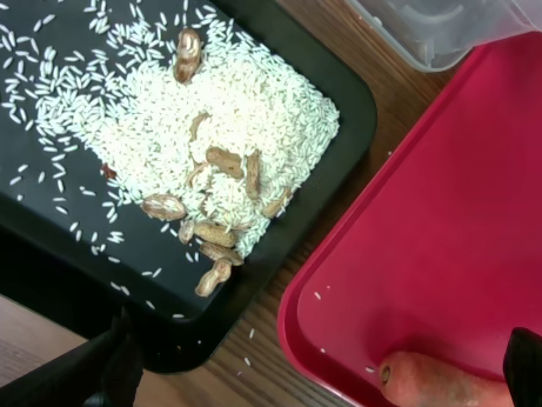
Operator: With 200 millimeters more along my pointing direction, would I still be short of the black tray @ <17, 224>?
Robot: No
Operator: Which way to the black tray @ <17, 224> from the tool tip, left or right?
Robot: Left
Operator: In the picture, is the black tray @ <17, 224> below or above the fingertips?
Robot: Above
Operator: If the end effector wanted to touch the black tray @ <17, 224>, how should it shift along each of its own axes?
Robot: 166 millimeters to the left; 24 millimeters down; 111 millimeters forward
